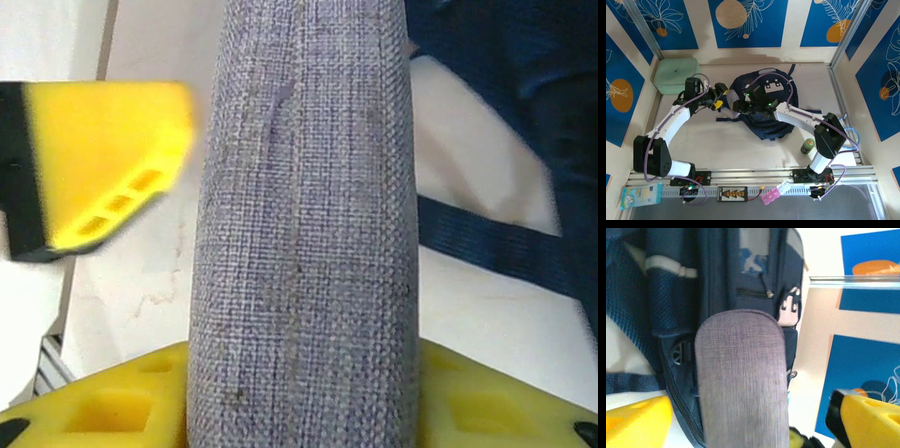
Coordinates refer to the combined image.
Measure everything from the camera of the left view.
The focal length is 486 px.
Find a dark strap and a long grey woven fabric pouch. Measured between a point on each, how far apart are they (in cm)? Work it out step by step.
Dark strap: pixel (494, 240), depth: about 22.9 cm
Long grey woven fabric pouch: pixel (307, 144), depth: about 6.5 cm
Difference in the image plane: about 9.9 cm
Depth difference = 22.9 - 6.5 = 16.4 cm
Distance = sqrt(difference in the image plane^2 + depth difference^2) = sqrt(9.9^2 + 16.4^2) = 19.2 cm
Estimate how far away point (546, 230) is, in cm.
21.4
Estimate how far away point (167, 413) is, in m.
0.066
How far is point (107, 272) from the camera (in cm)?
50.0
